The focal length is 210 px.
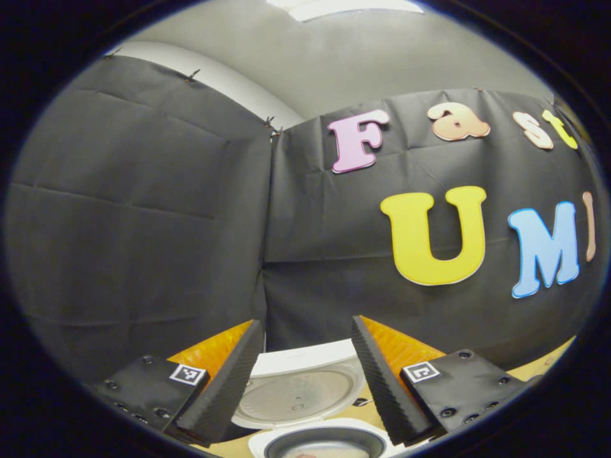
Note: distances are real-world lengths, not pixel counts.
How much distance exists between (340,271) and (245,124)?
0.938 meters

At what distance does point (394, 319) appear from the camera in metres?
0.538

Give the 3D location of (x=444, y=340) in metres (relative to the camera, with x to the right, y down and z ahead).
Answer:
(0.436, 0.397, 0.431)

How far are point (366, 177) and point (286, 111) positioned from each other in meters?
2.307

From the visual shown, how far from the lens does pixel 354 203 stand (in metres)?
0.707

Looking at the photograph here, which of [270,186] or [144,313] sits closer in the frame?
[144,313]

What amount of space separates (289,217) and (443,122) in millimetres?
815

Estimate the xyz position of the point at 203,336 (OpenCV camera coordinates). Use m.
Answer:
(-0.365, 0.434, 0.560)

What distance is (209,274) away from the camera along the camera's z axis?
0.648 m

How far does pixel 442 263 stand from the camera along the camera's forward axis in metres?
0.497

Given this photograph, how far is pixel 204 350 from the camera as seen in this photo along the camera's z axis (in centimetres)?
9.1

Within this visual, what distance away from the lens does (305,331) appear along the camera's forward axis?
26.74 inches

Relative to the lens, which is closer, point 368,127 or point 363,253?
point 363,253

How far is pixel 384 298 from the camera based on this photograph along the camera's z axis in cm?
57.0

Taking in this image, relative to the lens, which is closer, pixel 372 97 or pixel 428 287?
pixel 428 287

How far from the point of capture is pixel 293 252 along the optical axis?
2.601 ft

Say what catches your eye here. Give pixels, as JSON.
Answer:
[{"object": "rice cooker", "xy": [319, 439]}]

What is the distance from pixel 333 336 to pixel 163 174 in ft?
2.826
